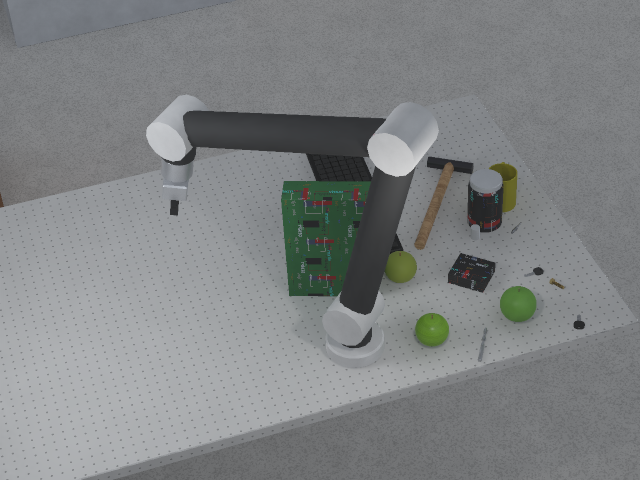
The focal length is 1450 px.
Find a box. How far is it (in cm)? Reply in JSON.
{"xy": [471, 272], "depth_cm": 319.3}
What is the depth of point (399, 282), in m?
3.20
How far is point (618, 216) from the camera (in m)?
4.39
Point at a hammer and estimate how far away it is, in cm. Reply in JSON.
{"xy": [439, 193], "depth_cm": 340.8}
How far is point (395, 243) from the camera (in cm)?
329.5
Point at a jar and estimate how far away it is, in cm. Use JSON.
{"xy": [485, 200], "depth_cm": 326.2}
